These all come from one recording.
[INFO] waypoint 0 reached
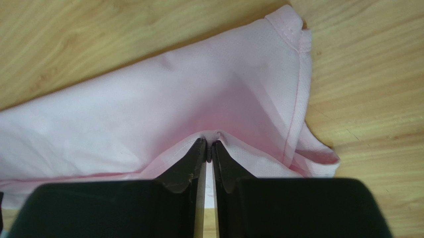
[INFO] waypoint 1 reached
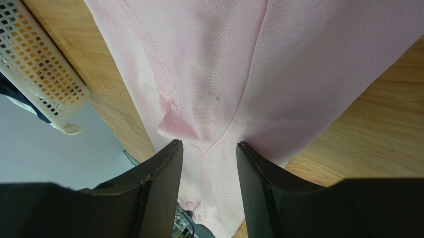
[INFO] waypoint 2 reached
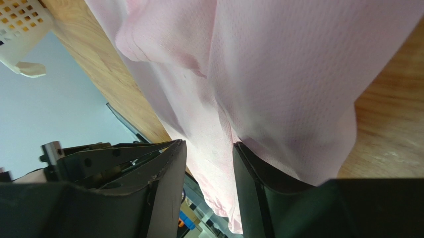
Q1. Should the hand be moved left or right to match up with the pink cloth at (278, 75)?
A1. right

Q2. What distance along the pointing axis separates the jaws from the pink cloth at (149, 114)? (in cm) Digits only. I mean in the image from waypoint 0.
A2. 5.8

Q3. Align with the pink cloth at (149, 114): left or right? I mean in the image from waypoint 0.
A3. left

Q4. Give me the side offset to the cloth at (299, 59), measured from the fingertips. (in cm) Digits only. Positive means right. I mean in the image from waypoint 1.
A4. 3.9

